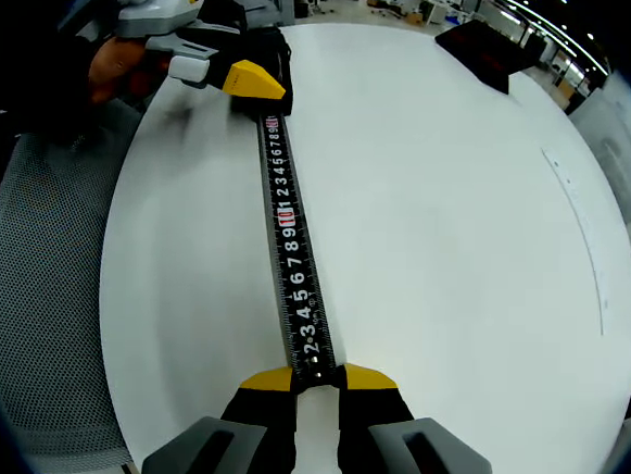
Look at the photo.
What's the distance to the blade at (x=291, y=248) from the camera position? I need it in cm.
Seen from the camera, the blade at (x=291, y=248) lies at a depth of 12.6 cm.

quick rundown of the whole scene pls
Two yellow-tipped grippers, one at the bottom of the view and one at the upper left, are at opposite ends of an extended black tape measure. A hand is visible by the upper-left gripper, and a dark object sits near the table's far edge. An office-like room with lights and furniture is in the background.

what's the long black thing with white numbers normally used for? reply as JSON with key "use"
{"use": "measuring lengths and distances"}

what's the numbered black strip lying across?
It's lying across a white tabletop with rounded edges.

